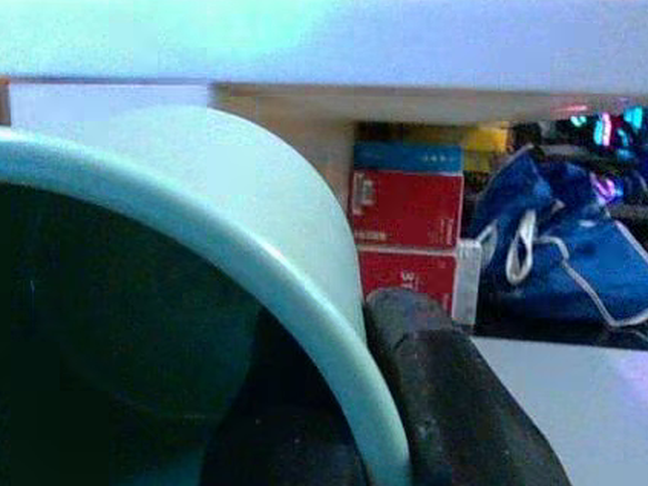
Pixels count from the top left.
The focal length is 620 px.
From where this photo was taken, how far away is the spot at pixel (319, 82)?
Approximately 283 mm.
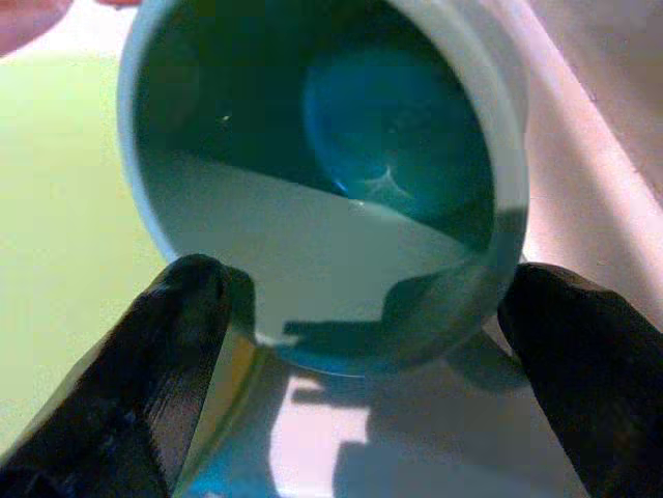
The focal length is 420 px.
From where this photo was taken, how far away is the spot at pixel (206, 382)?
Approximately 86 mm.
